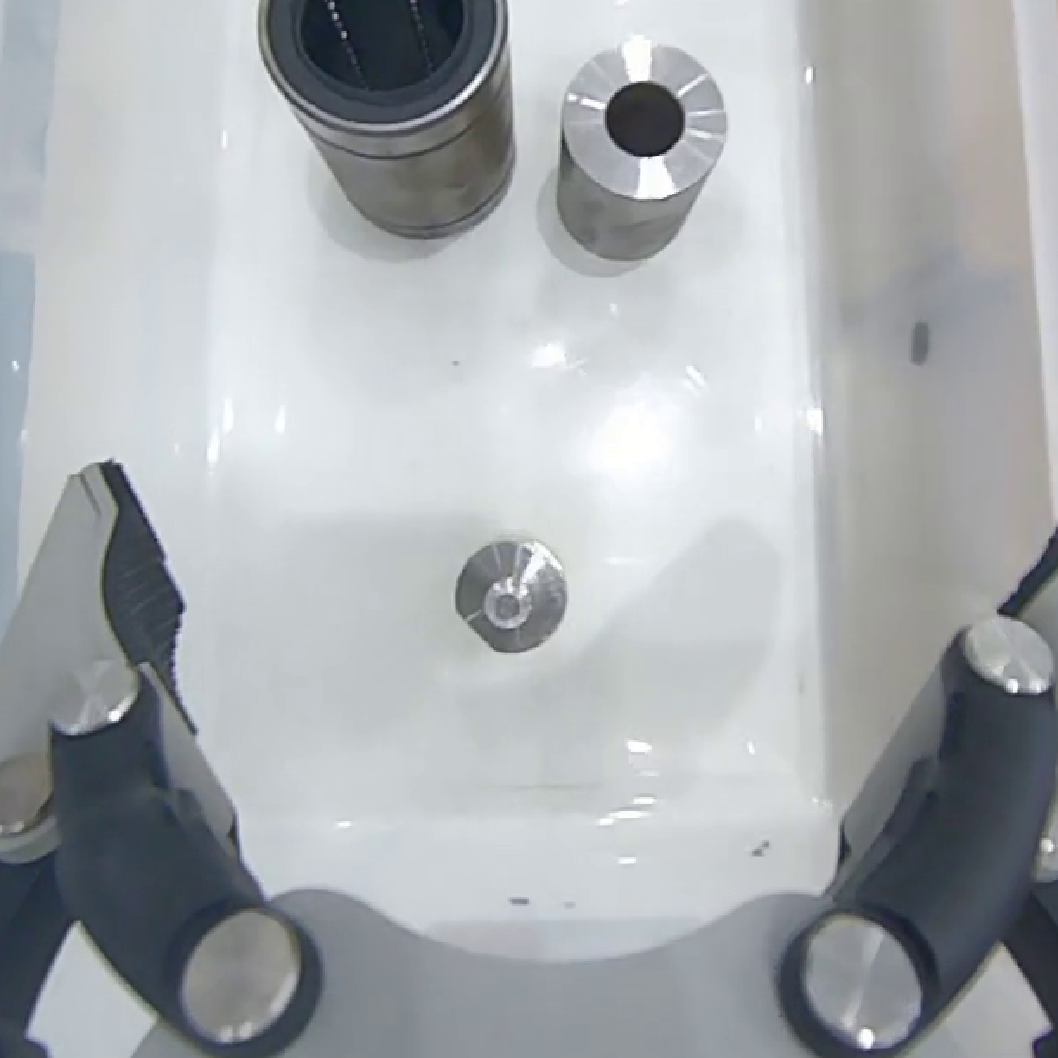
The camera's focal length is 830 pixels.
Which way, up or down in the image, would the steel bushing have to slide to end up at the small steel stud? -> Down.
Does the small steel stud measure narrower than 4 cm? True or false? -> True.
